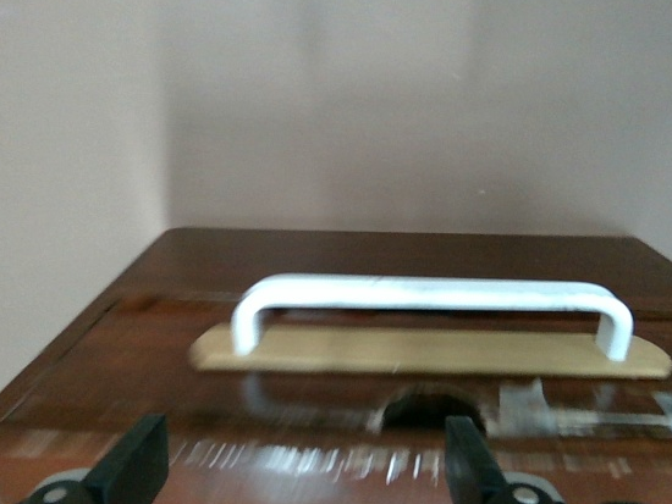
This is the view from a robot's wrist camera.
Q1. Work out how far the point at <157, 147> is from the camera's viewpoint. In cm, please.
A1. 33 cm.

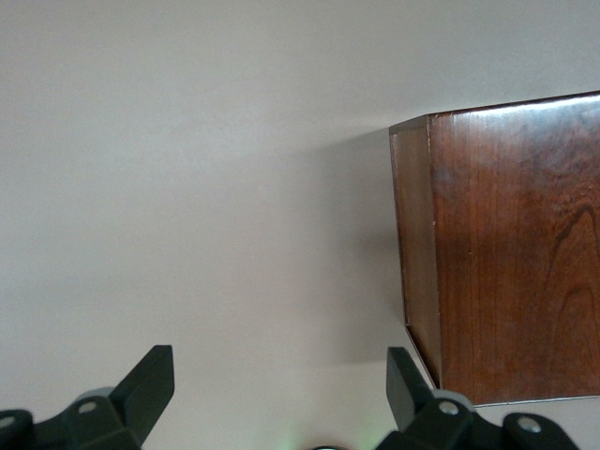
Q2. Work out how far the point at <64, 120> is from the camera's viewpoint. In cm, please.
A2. 59 cm.

